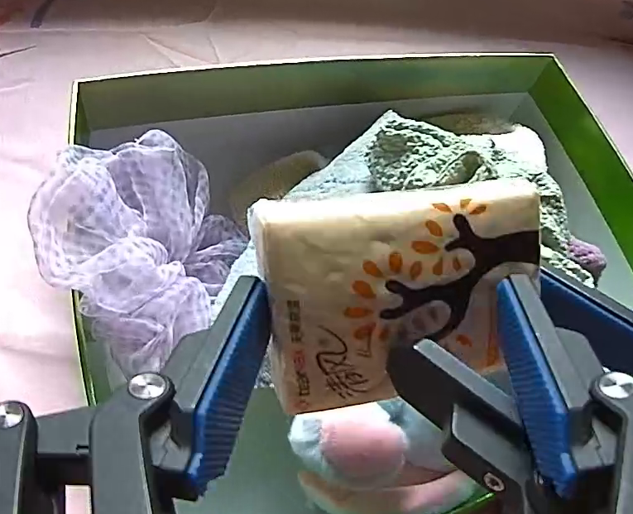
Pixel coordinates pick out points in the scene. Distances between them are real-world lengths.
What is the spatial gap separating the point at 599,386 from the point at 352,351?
0.059m

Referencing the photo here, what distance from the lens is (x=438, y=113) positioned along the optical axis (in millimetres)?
281

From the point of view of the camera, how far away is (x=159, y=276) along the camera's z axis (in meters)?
0.158

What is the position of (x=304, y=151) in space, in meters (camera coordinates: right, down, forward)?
(-0.007, -0.054, 0.259)

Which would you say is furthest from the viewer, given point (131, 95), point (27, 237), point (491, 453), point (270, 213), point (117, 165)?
point (27, 237)

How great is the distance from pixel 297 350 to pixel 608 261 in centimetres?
22.5

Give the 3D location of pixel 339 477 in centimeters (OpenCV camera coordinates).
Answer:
(0.5, 6.9, 14.8)

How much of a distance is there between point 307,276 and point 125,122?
0.155 meters

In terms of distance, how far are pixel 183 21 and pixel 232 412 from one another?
0.302m

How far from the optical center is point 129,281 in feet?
0.491

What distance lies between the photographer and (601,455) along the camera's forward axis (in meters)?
0.066

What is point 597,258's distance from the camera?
195 mm

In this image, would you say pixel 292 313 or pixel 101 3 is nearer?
pixel 292 313

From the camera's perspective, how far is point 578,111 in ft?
0.847

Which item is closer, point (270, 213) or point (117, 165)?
point (270, 213)

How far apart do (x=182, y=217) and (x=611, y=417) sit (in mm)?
160

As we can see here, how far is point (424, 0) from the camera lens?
1.266 feet

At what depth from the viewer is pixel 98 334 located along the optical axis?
6.16 inches

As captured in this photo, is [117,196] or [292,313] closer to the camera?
[292,313]

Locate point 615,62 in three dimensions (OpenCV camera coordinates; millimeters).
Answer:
(292, -183, 408)

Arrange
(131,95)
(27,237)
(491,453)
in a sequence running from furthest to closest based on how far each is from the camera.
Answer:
(27,237), (131,95), (491,453)

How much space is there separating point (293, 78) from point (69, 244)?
135 millimetres

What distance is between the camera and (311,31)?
34.0cm
